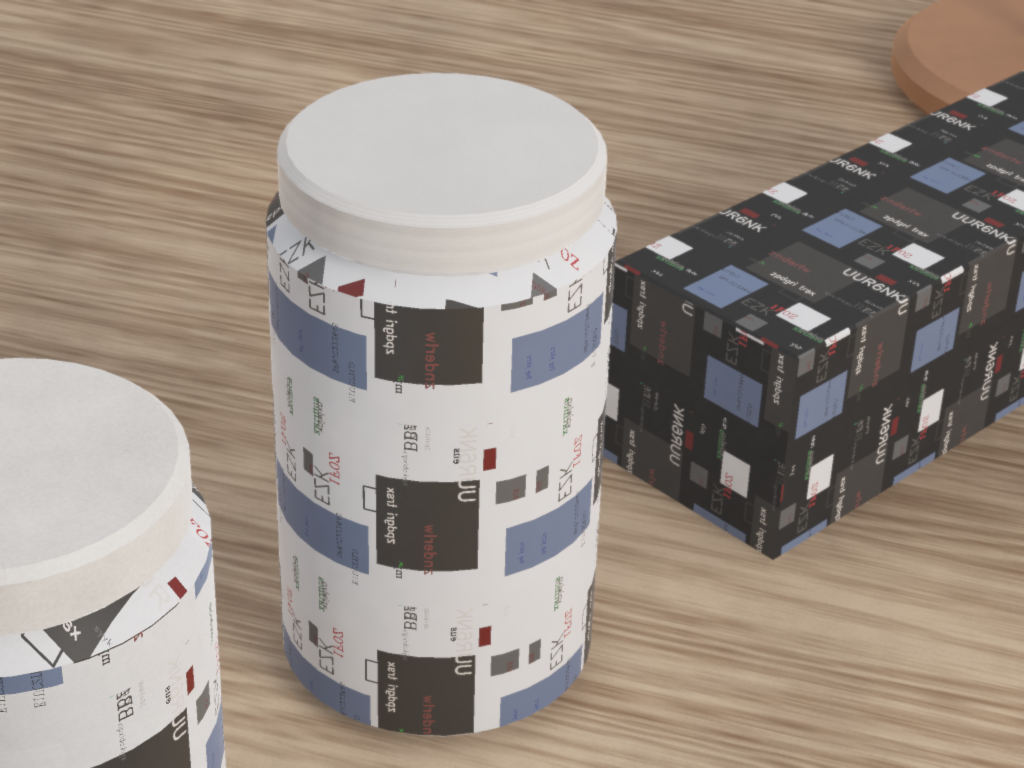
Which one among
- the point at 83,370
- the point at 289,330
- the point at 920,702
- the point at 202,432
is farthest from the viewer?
the point at 202,432

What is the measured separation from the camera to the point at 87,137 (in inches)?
31.45

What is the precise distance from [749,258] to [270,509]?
15.4 cm

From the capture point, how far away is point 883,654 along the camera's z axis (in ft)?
1.845

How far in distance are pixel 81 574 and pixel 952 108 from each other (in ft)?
1.298

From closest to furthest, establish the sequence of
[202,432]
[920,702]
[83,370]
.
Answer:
1. [83,370]
2. [920,702]
3. [202,432]

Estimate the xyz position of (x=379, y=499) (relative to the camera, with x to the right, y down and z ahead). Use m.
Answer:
(-0.030, 0.026, 0.486)

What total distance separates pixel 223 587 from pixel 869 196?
0.222 metres

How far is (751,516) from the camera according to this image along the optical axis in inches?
23.37

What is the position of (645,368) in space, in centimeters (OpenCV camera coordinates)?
(3.8, -0.4, 60.4)

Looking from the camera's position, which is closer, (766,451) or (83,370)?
(83,370)

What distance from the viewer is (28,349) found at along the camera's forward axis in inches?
26.58

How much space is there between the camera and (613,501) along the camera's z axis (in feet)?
2.021

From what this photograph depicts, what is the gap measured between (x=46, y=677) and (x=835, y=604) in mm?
262

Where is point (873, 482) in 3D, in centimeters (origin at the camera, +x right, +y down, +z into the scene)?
(10.5, 2.8, 61.6)

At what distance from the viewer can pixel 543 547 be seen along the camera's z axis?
50.3cm

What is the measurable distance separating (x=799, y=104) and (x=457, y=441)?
405 millimetres

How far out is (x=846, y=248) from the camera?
0.606 meters

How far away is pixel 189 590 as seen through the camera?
0.401 m

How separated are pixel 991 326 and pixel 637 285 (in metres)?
0.111

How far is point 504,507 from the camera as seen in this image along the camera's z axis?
19.24 inches
